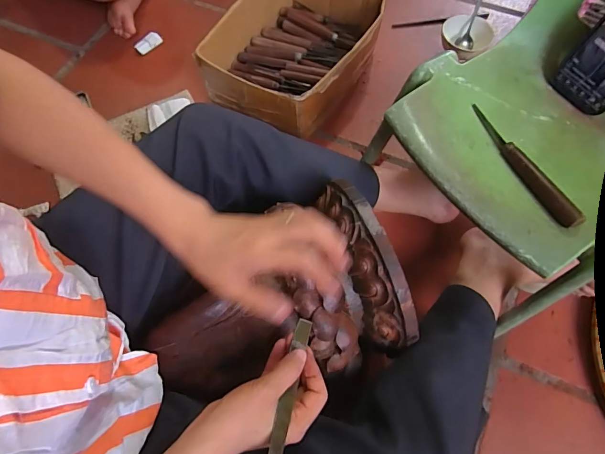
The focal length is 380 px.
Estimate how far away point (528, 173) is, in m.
0.415
